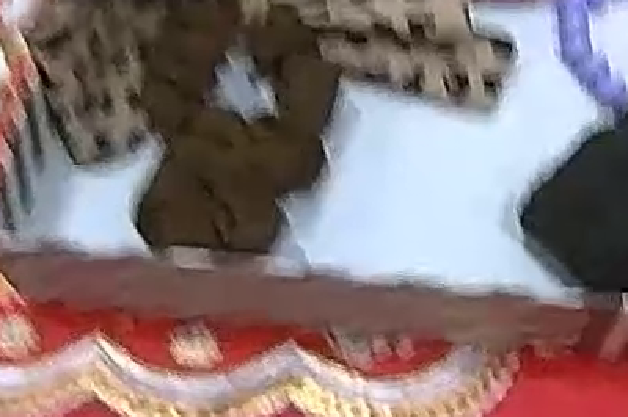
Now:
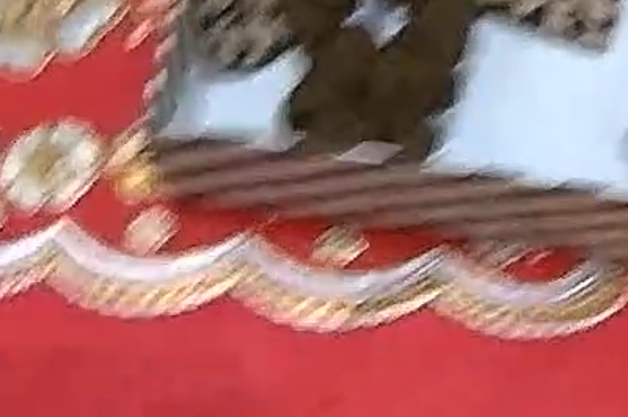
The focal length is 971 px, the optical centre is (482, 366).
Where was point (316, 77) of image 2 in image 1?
[169, 168]
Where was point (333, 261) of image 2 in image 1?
[191, 362]
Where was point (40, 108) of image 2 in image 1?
out of view
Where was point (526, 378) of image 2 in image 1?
out of view
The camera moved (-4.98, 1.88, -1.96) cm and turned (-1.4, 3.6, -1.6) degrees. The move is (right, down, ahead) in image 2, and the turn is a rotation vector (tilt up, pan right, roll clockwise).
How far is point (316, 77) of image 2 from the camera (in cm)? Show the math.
Same point in image 1: (169, 168)
Lens distortion: too large to triangulate
Estimated depth ≈ 25.1 cm
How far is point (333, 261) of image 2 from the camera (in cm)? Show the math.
Same point in image 1: (191, 362)
Lens distortion: too large to triangulate
Estimated depth ≈ 25.5 cm
